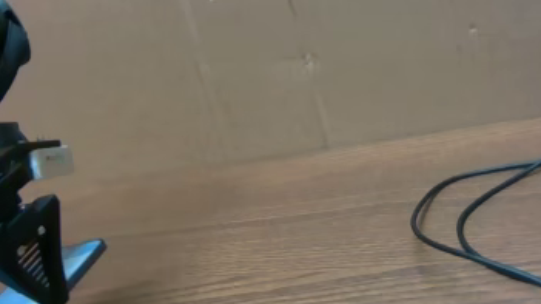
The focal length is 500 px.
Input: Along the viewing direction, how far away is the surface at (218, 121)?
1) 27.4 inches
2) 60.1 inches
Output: 1
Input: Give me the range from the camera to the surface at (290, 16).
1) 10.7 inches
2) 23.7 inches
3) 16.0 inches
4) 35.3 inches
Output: 2
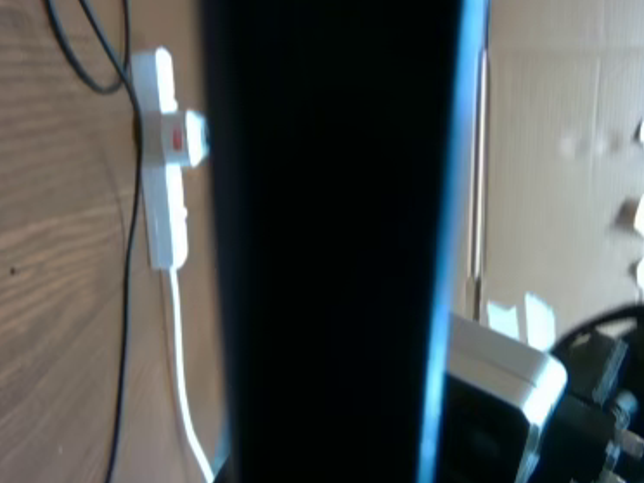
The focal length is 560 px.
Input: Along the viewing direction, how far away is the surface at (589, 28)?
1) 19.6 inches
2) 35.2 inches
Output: 2
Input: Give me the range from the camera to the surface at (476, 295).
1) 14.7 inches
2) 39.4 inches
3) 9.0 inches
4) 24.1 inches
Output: 2
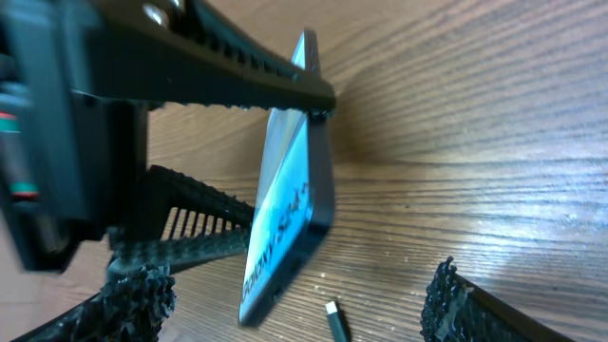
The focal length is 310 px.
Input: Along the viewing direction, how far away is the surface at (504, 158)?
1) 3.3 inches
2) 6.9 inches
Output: 2
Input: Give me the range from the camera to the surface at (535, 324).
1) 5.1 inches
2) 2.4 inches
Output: 2
